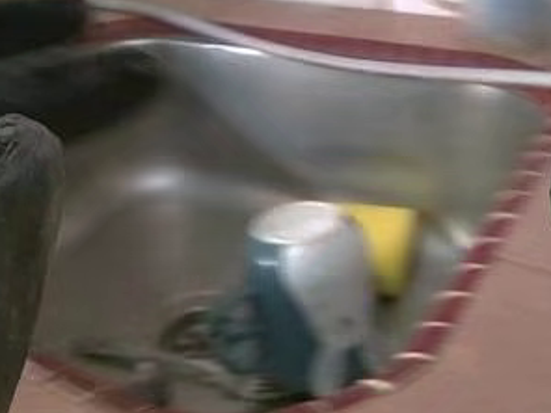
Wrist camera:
**Question:** please estimate depth for the spot at (497,240)
**Answer:** 32.6cm

**Question:** What is the depth value of the spot at (395,198)?
**Answer:** 57.6cm

**Question:** Do you think the spot at (345,248) or the spot at (391,21) is closer to the camera?
**Answer:** The spot at (345,248)

**Question:** How far away does the spot at (289,80) sit from the point where this was shot?
**Answer:** 56.9cm

**Question:** The spot at (537,144) — depth?
**Answer:** 39.7cm

**Question:** depth of the spot at (190,307)
**Answer:** 56.7cm

**Question:** how far apart the spot at (391,21) and the spot at (345,248)
**Answer:** 20.5cm

